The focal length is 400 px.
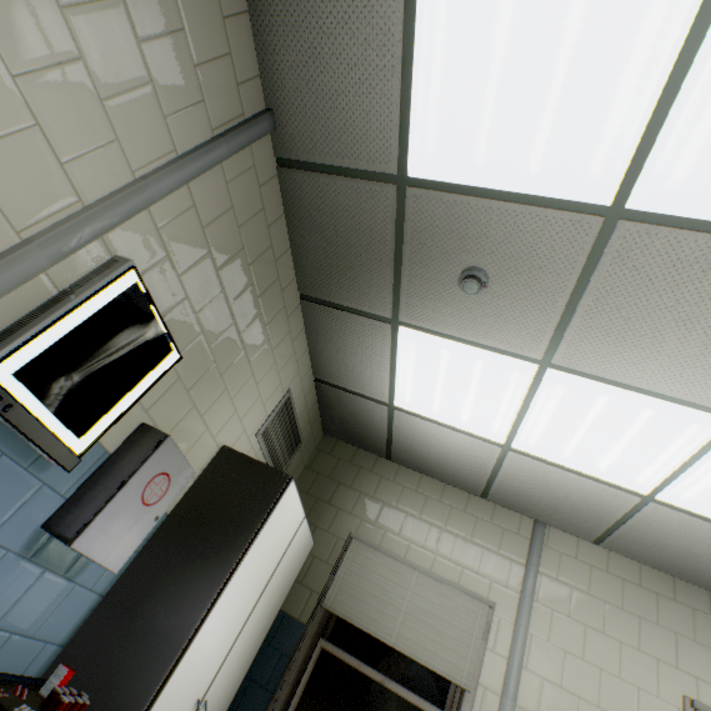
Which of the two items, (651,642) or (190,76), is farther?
(651,642)

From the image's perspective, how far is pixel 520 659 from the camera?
10.1 feet

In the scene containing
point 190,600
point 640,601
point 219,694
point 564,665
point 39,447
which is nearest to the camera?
point 39,447

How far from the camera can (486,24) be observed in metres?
1.57

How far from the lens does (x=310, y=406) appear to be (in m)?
3.98

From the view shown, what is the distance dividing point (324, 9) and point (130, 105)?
0.94m

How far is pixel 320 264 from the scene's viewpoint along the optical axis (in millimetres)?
2791

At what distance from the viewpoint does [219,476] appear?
253cm

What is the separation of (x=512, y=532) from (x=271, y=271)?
3204 millimetres

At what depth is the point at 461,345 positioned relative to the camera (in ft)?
8.96

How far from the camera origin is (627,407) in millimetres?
2486

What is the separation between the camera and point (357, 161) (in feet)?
7.11

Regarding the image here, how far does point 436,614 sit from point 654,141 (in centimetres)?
344

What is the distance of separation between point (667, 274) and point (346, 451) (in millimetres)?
3280

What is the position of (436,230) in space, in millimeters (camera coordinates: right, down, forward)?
(445, -691, 2239)

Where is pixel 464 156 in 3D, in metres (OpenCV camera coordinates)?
(0.51, -0.94, 1.92)

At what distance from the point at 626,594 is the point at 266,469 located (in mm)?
3235

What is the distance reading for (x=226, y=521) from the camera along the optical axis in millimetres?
2334

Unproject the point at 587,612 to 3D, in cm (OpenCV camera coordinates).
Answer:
(191, 212, 331)

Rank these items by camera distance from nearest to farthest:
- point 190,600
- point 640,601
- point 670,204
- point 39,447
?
point 39,447
point 670,204
point 190,600
point 640,601

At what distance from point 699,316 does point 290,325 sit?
2.45 m

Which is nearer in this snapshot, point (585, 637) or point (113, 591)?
point (113, 591)

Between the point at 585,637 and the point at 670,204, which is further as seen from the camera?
the point at 585,637
